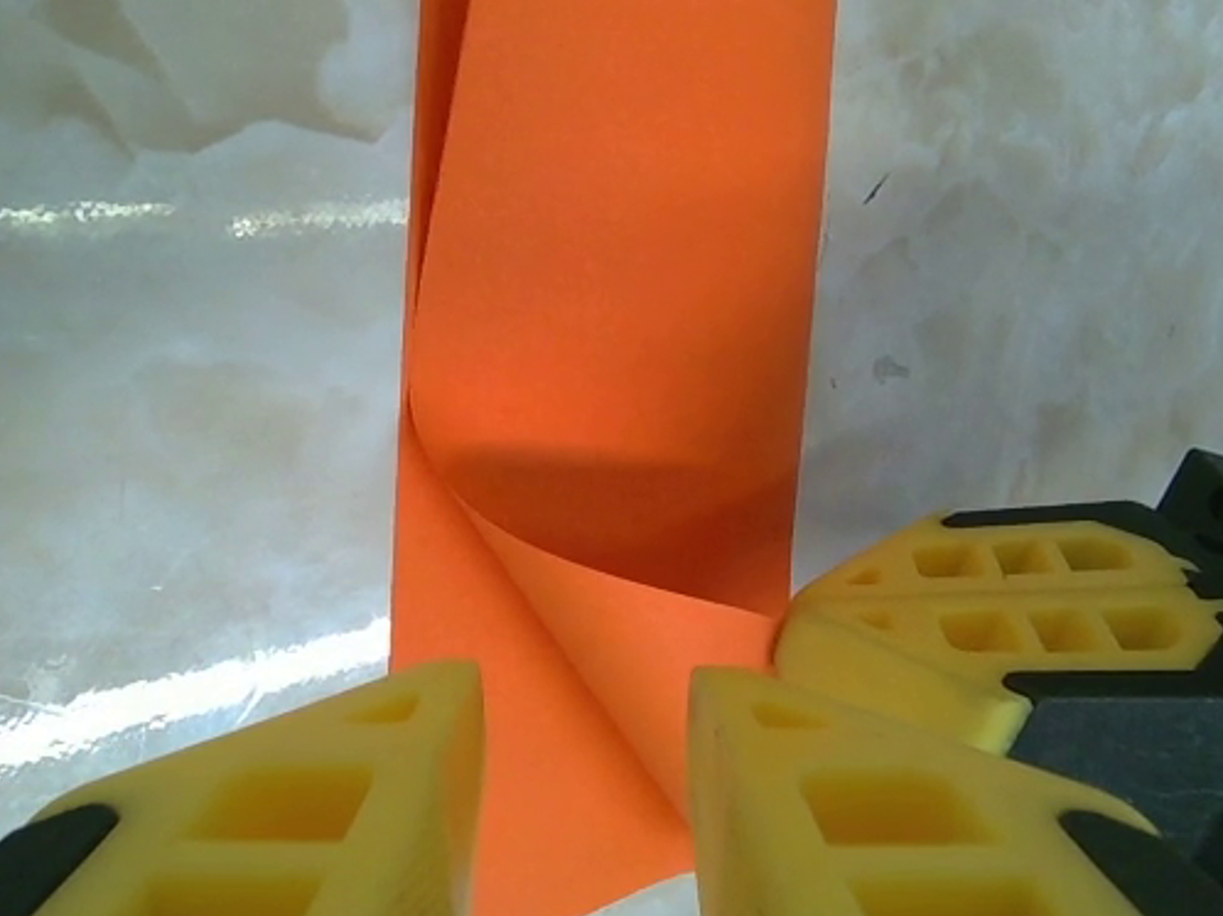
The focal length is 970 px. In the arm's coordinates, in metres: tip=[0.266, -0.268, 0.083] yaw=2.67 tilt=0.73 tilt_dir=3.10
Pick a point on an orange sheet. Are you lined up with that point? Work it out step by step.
Orange sheet: pixel (627, 55)
Spot straight below the gripper: (301, 518)
Gap right in the image ≈ 0.060 m
Gap up in the image ≈ 0.073 m
Image right, in the arm's axes = (cos(yaw), sin(yaw)) = (cos(2.67), sin(2.67)) = (-0.891, 0.454)
Image up, in the arm's axes = (-sin(yaw), cos(yaw)) = (-0.454, -0.891)
Move = gap right × image right + gap up × image up = 0.060 × (-0.891, 0.454) + 0.073 × (-0.454, -0.891) = (-0.087, -0.038) m
Goal = tip + move = (0.266, -0.268) + (-0.087, -0.038) = (0.179, -0.306) m
Length of the move = √((-0.087)² + (-0.038)²) = 0.095 m
Lined up (within 0.02 m)? 0.095 ≥ 0.02, so no
